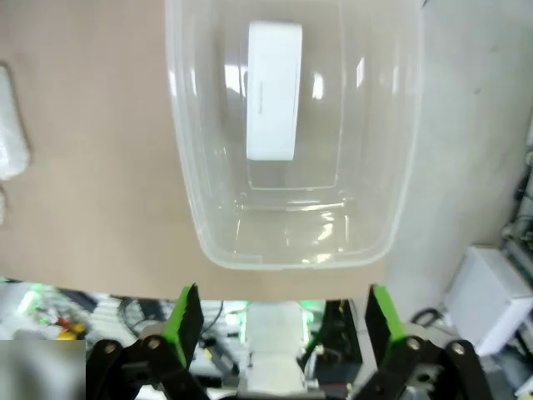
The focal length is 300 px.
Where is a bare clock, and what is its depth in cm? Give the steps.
Location: (273, 87)
Endpoints: (247, 90), (299, 92)
Size in the image = √((299 - 247)² + (92 - 90)²) = 52 px
Actual size ≈ 4.7 cm
Distance from the camera = focal length · actual size / size in the image = 300 · 4.7 / 52 = 27.1 cm
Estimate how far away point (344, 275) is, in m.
0.471
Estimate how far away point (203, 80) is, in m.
0.325
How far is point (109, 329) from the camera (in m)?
0.770
